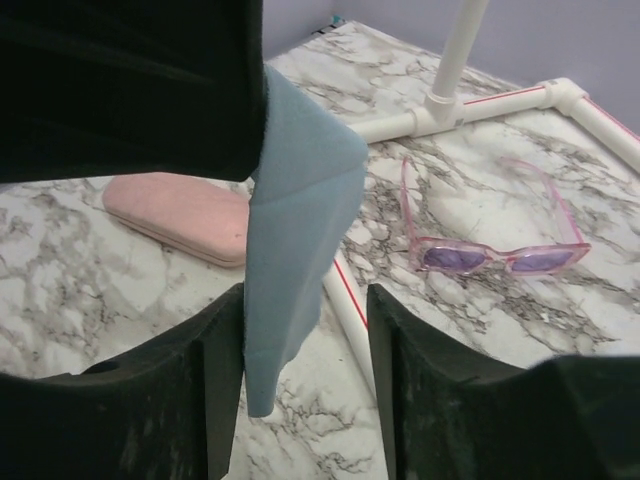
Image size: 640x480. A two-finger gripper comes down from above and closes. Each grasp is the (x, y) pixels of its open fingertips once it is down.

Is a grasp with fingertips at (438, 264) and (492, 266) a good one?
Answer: No

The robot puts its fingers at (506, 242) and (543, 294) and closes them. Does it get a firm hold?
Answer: Yes

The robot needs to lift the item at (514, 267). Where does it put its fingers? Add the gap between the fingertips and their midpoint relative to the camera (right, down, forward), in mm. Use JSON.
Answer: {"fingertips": [[459, 291], [504, 245]], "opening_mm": 71, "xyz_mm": [137, 21, 335]}

